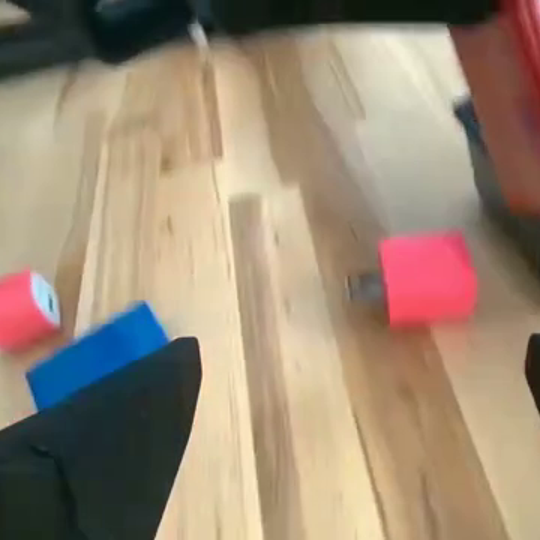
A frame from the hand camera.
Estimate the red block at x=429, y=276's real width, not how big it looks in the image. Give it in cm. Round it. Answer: 4 centimetres
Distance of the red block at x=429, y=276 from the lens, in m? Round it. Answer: 0.21 metres
